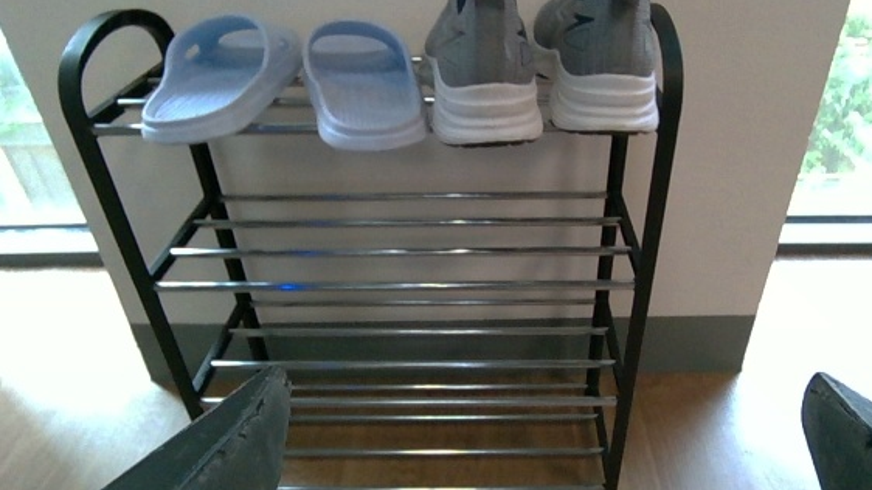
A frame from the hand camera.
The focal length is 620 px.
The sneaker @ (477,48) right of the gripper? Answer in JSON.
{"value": false}
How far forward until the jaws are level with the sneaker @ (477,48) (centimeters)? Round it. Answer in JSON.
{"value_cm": 40}
